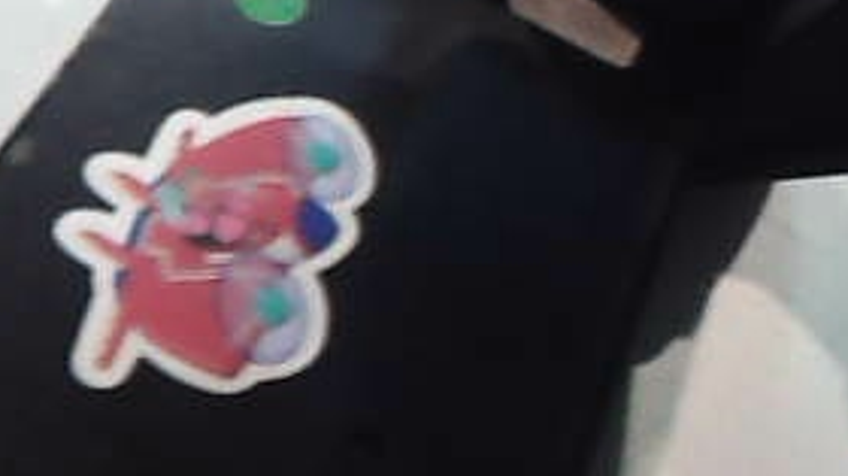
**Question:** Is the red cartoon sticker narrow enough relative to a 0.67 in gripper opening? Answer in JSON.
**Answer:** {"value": false}

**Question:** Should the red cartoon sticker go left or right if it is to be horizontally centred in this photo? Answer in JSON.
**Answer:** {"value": "right"}

